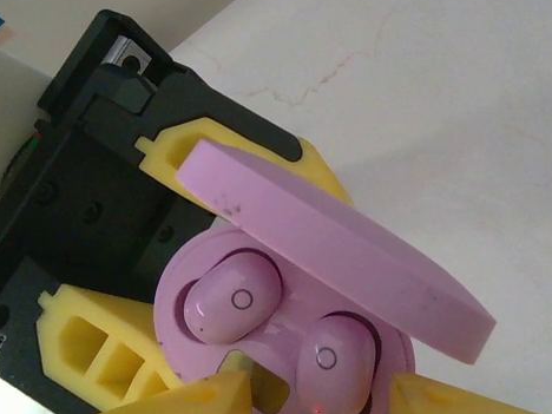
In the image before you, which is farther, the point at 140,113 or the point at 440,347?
the point at 140,113

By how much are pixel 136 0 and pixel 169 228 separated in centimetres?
55.3

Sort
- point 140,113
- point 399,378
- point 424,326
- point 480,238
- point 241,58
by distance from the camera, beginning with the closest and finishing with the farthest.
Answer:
point 424,326
point 399,378
point 140,113
point 480,238
point 241,58

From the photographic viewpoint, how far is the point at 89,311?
0.11 meters

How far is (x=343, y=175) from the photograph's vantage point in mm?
441

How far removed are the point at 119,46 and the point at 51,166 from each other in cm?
3.9

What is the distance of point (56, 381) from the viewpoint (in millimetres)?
108

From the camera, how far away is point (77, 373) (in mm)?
107

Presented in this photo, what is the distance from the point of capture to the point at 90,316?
10.8 cm

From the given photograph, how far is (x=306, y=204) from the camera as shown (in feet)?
0.20

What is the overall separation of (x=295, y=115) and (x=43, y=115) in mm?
378

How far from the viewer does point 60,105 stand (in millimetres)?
131

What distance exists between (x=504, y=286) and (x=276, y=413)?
0.995ft

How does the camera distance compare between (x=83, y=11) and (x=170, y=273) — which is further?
(x=83, y=11)

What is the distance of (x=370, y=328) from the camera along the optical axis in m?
0.09

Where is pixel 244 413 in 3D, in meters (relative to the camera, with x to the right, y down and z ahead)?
(-0.006, 0.039, 0.086)

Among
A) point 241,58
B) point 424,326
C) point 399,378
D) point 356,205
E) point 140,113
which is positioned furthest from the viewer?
point 241,58

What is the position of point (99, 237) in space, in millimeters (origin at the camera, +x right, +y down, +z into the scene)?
(-52, 9, 140)

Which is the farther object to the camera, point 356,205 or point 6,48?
point 6,48

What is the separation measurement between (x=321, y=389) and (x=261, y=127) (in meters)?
0.06

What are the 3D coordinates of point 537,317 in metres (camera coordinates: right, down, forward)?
(0.192, 0.082, 0.322)

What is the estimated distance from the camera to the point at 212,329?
92 mm

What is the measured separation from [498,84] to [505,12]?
7.8cm
